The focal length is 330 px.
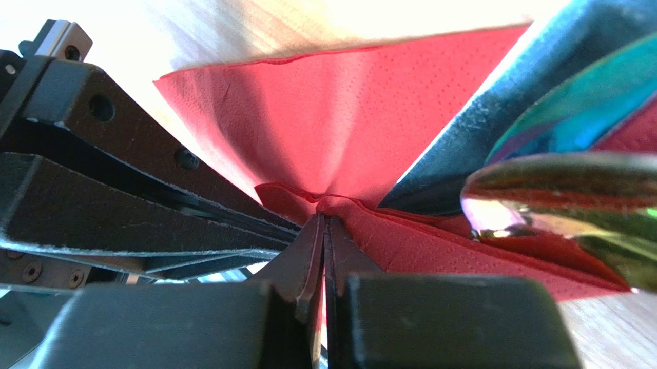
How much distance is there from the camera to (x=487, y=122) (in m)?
0.075

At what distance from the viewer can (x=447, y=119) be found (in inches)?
3.21

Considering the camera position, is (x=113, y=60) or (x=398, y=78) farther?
(x=113, y=60)

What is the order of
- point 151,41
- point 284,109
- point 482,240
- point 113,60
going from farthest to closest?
point 113,60, point 151,41, point 284,109, point 482,240

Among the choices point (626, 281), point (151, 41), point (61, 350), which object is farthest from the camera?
point (151, 41)

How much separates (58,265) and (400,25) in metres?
0.125

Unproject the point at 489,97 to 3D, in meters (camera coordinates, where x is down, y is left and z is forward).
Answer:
(-0.019, -0.036, 0.071)

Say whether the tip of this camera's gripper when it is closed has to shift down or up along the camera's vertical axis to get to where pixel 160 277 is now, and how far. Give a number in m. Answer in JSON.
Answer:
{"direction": "down", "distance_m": 0.027}

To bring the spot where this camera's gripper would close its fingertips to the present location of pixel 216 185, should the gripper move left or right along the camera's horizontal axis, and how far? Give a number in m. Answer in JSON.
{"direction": "left", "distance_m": 0.042}

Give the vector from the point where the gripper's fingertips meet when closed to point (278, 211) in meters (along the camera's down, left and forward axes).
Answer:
(-0.003, 0.022, 0.015)

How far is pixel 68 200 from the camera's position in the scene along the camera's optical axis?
0.287ft

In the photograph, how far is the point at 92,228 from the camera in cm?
9.3

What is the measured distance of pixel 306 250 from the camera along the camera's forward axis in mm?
101

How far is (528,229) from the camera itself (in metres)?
0.077

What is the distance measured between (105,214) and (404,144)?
9.0 cm

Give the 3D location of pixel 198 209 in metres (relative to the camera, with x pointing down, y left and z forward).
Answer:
(0.010, 0.048, 0.127)

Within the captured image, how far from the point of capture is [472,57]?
0.223 feet

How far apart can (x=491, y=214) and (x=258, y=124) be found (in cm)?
9.5

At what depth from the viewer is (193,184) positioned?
4.84 inches

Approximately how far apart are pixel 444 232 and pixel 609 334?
0.154 feet

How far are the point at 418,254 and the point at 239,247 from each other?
0.225 ft

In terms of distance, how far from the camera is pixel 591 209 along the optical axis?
0.064m

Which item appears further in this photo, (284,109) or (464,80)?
(284,109)

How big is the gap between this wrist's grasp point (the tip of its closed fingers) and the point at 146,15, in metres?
0.132

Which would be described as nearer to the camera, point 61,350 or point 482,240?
point 61,350

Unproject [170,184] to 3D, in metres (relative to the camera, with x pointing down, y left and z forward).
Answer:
(0.000, 0.054, 0.116)

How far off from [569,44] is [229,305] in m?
0.067
